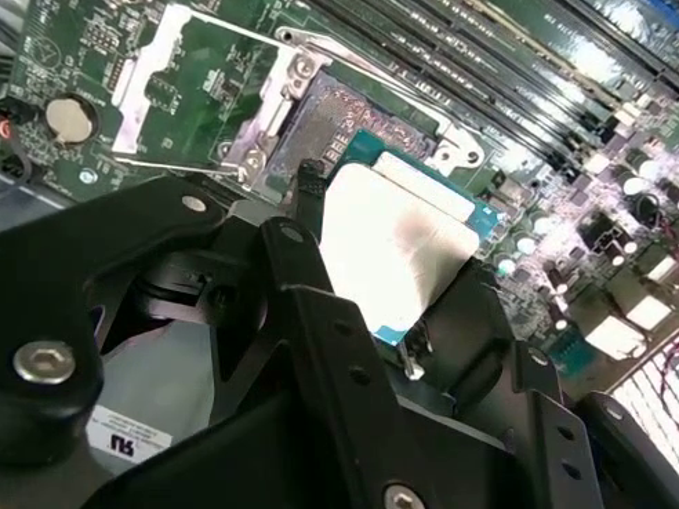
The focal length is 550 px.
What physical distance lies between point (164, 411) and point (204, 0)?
0.161 m

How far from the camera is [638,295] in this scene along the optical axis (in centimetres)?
24.7

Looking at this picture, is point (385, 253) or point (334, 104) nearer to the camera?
point (385, 253)

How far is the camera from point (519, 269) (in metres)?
0.270

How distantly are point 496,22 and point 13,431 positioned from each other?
0.707 feet

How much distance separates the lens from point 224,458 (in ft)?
0.210

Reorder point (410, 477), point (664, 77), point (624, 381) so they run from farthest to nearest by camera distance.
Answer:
1. point (624, 381)
2. point (664, 77)
3. point (410, 477)

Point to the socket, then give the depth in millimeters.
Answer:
[327, 115], 237 millimeters

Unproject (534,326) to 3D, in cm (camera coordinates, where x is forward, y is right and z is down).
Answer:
(28.6, 10.3, 3.8)

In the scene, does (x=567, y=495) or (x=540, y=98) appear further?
(x=540, y=98)

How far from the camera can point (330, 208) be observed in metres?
0.142

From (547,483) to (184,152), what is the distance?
0.712 feet

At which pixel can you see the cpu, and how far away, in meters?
(389, 247), 0.147 meters

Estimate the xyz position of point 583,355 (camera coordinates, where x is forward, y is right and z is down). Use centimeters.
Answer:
(28.0, 12.7, 5.2)

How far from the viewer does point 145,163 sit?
0.254 meters

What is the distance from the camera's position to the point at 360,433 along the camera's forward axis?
0.219ft

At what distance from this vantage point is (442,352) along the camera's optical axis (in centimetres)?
14.3

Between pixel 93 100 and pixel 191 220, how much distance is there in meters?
0.176

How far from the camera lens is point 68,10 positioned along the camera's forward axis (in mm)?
226
